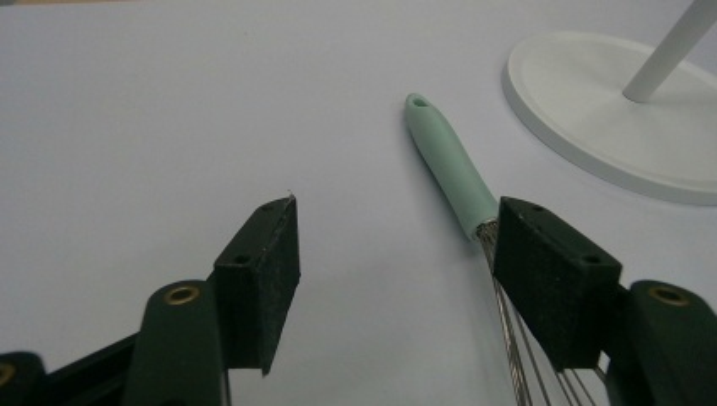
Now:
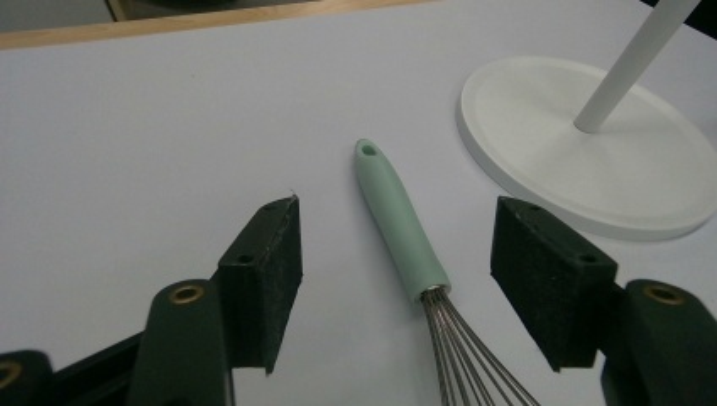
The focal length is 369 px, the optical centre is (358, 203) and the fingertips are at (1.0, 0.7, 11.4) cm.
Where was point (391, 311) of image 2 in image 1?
[445, 246]
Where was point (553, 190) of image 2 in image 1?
[604, 151]
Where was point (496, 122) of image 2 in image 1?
[543, 88]
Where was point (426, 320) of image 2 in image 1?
[484, 256]
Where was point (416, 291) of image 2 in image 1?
[472, 225]
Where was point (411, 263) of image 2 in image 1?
[466, 198]
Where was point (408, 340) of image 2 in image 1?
[464, 277]
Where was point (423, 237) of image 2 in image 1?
[478, 177]
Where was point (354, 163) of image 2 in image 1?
[403, 116]
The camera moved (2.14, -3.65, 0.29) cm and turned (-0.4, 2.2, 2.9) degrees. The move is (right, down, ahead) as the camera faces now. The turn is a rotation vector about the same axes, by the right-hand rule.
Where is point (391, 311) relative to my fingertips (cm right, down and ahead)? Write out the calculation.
Same point in image 1: (445, 246)
Lens distortion: small
Corrected for the turn = (445, 246) rotated by (0.4, -2.2, -2.9) degrees = (432, 239)
Shift in y = 239 - 311 = -72 px
Pixels from centre = 239 - 203 = 36 px
Depth = (focal length * move down - pixels from centre * move ahead) / shift = (369 * (-3.65) - 36 * 0.29) / (-72) = (-1346.85 - 10.44) / (-72) = -1357.29 / (-72) = 18.9 cm
Right of the camera = (x - centre x) * depth / focal length = (391 - 358) * 18.9 / 369 = 1.7 cm
Down from the camera = (y - centre y) * depth / focal length = (311 - 203) * 18.9 / 369 = 5.5 cm
Offset = (right, down, depth) - fingertips = (1.7, 5.5, 18.9) - (1.0, 0.7, 11.4) = (0.7, 4.8, 7.5) cm
Would the fingertips close on that exact spot? no
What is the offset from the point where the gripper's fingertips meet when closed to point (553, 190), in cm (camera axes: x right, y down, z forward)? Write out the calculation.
Same point in image 1: (604, 151)
Lens distortion: small
Corrected for the turn = (604, 151) rotated by (0.4, -2.2, -2.9) degrees = (581, 138)
Shift in y = 138 - 190 = -52 px
Pixels from centre = 138 - 203 = -65 px
Depth = (focal length * move down - pixels from centre * move ahead) / shift = (369 * (-3.65) - (-65) * 0.29) / (-52) = (-1346.85 - (-18.85)) / (-52) = -1328 / (-52) = 25.5 cm
Right of the camera ≈ 13.6 cm
Down from the camera ≈ -0.9 cm
Offset = (right, down, depth) - fingertips = (13.6, -0.9, 25.5) - (1.0, 0.7, 11.4) = (12.6, -1.6, 14.1) cm
Would the fingertips close on that exact spot? no
